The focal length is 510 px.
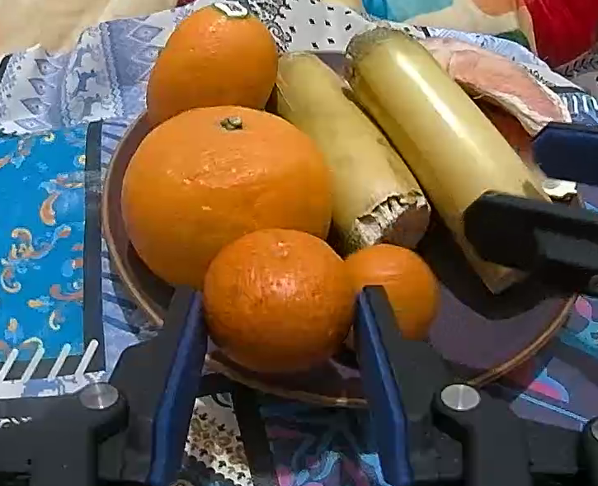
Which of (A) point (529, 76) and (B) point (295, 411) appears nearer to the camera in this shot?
(B) point (295, 411)

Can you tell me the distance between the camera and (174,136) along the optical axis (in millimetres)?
145

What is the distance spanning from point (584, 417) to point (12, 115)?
399mm

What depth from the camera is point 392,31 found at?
0.187m

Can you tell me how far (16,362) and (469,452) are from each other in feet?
0.487

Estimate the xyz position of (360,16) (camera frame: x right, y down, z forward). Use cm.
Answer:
(5.4, -19.3, 40.2)

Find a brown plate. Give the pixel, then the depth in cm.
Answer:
[135,268], 16.0 cm

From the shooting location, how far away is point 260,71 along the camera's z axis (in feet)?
0.611

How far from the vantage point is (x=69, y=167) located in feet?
0.692

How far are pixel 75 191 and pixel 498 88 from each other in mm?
187

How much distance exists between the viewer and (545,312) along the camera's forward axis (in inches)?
6.22

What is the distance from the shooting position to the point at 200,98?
0.580 feet

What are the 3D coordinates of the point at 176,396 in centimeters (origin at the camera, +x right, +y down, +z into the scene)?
(-2.1, 2.8, 8.6)

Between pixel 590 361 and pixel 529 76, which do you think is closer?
pixel 590 361

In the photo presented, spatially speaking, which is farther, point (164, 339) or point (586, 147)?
point (586, 147)

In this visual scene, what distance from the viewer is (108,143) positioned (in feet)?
0.732

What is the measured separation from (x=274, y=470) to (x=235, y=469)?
0.037 ft

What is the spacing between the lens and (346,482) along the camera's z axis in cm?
14.0
